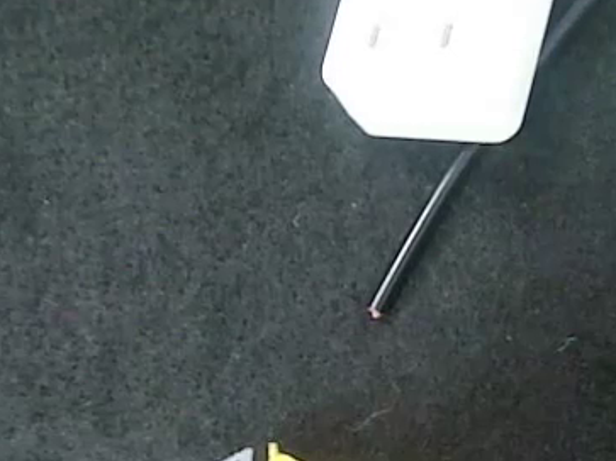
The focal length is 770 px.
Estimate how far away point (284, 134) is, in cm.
14.0
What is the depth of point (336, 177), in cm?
13.9
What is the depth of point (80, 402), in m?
0.137
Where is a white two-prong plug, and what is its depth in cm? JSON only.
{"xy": [436, 34], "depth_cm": 12.0}
